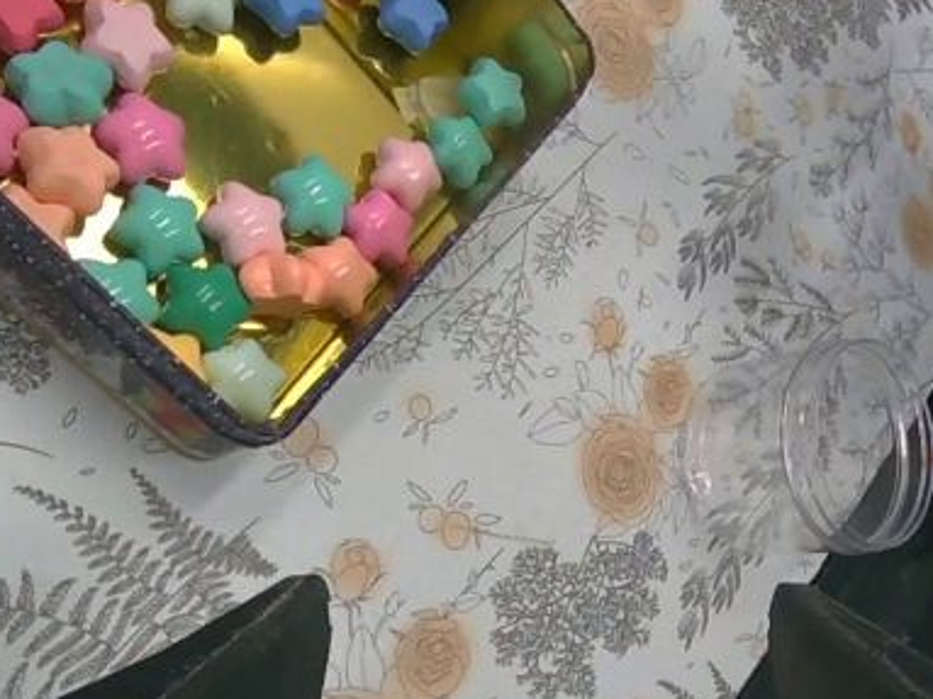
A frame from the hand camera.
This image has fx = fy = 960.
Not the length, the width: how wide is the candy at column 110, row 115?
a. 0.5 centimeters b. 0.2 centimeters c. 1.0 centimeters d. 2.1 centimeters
d.
